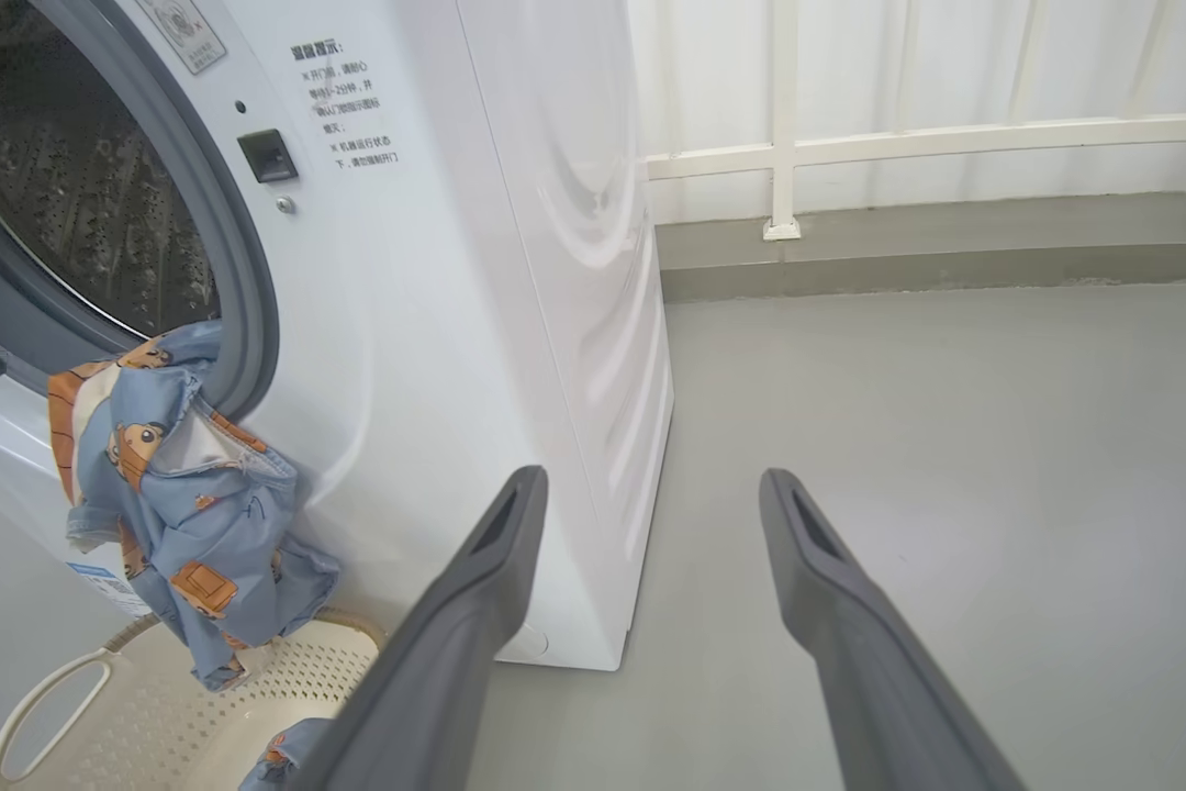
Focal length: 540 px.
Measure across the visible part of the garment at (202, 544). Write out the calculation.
Real span: about 20.5 cm
Edges: (107, 361), (254, 645)
Span in pixels = sqrt((254 - 107)^2 + (645 - 361)^2) = 320 px
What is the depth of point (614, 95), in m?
0.401
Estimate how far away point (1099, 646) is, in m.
0.402
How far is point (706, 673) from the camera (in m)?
0.435
